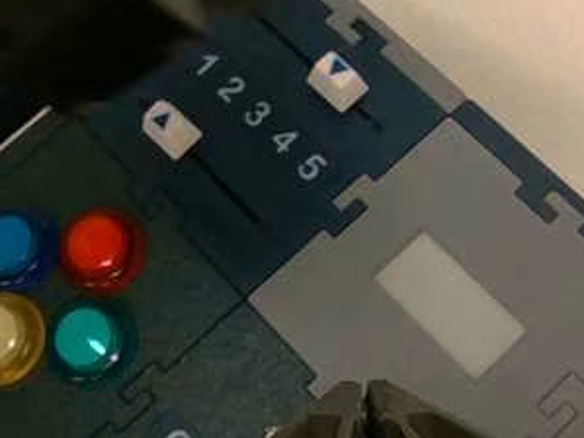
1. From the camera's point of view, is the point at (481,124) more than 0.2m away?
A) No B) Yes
B
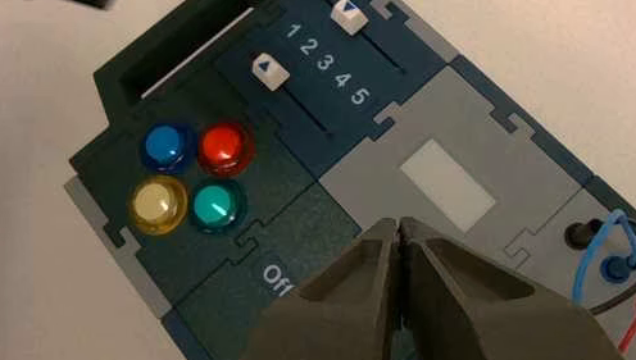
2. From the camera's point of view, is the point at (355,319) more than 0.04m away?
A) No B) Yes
B
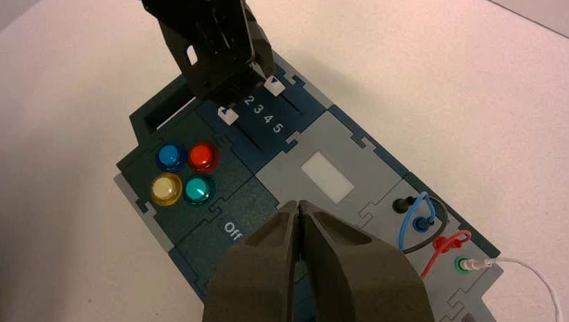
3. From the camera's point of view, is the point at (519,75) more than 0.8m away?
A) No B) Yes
A
